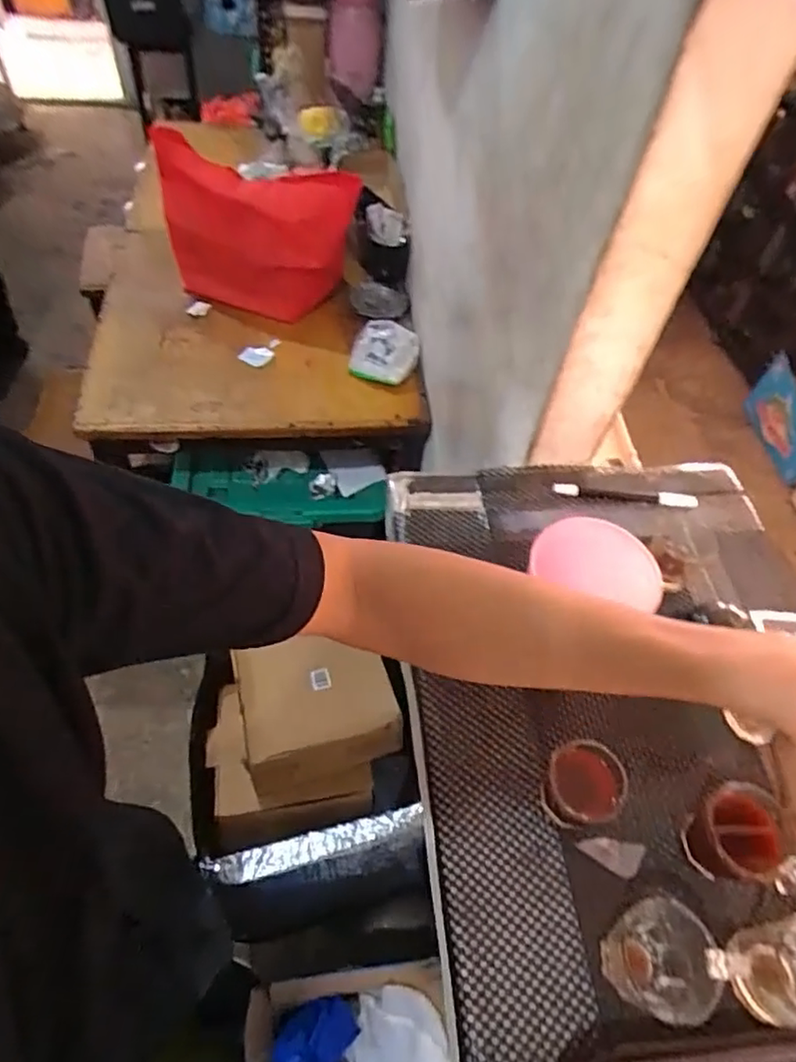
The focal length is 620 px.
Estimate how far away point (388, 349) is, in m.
1.08
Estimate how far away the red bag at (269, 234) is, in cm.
118.1
